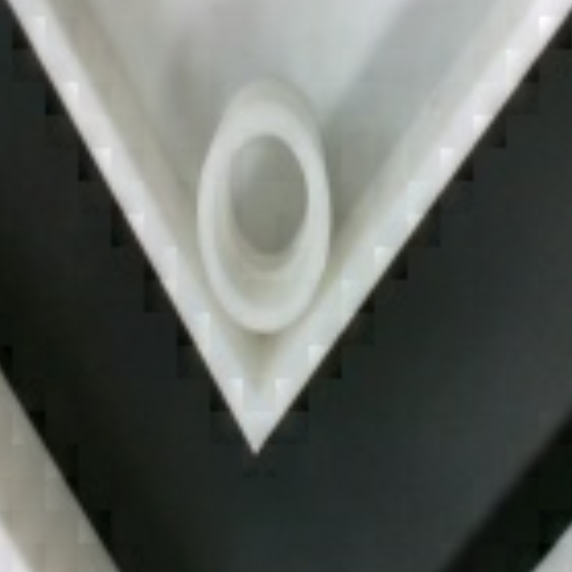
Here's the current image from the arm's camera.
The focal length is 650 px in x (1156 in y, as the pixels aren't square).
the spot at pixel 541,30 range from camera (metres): 0.15
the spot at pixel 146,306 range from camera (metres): 0.19
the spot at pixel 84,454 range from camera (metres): 0.20
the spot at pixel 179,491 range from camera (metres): 0.20
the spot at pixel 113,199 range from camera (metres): 0.19
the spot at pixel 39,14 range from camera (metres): 0.15
